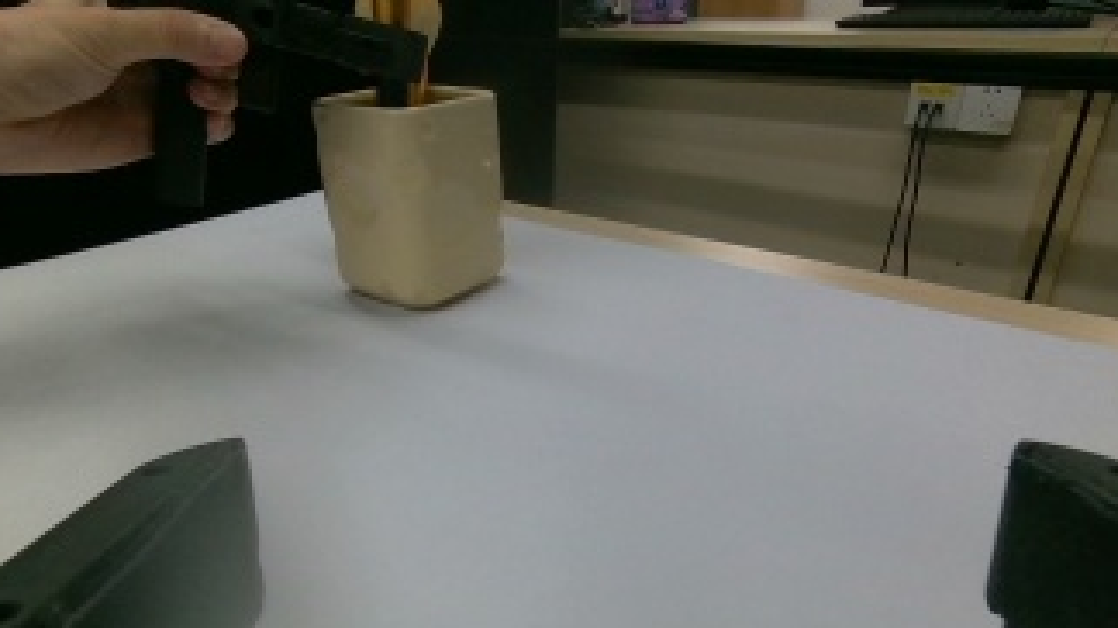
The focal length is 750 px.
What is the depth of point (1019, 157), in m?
1.24
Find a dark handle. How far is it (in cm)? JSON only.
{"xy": [177, 112], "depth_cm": 34.9}
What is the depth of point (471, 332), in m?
0.40
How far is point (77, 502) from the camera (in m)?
0.28
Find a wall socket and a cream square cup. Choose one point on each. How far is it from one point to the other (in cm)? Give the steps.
Wall socket: at (978, 108), depth: about 123.4 cm
Cream square cup: at (412, 157), depth: about 37.9 cm
Gap across the image: about 86.2 cm
Depth gap = 123.4 - 37.9 = 85.5 cm
Distance = sqrt(gap across the image^2 + depth gap^2) = sqrt(86.2^2 + 85.5^2) = 121.4 cm
